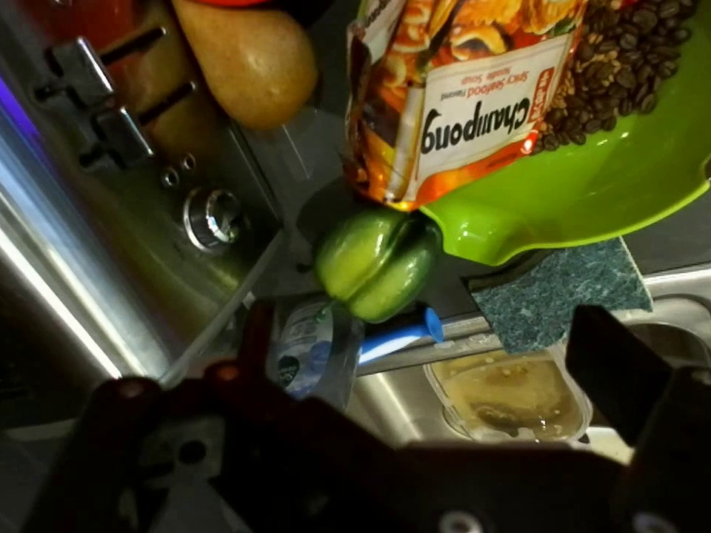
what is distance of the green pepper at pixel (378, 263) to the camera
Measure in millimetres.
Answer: Roughly 358 millimetres
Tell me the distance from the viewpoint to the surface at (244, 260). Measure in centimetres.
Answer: Roughly 35.5 centimetres
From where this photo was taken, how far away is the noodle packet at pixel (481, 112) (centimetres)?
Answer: Roughly 25.8 centimetres
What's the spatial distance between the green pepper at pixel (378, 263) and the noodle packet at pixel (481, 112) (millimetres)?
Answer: Roughly 130 millimetres
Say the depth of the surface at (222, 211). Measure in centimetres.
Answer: Roughly 32.1 centimetres
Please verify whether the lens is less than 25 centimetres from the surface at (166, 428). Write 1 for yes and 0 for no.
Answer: 1
